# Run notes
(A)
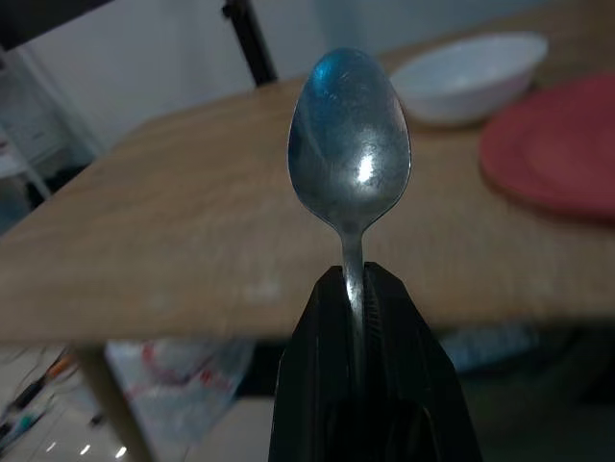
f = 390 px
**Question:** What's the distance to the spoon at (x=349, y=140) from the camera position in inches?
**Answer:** Approximately 4.8 inches.

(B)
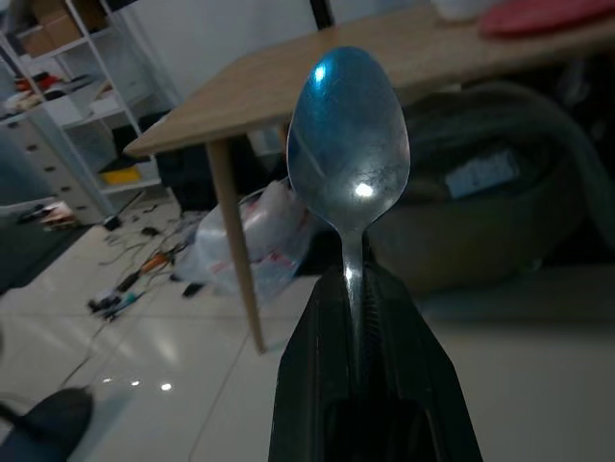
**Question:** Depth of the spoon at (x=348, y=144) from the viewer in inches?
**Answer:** Maybe 4.8 inches.

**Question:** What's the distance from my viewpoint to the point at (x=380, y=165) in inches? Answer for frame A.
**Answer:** About 4.7 inches from the camera.

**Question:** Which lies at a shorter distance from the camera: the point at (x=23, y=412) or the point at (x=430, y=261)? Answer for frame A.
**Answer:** The closer one is the point at (x=430, y=261).

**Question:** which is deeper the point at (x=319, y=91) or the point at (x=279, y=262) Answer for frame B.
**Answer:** The point at (x=279, y=262) lies farther out.

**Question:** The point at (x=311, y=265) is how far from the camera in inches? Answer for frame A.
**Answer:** 9.9 inches from the camera.

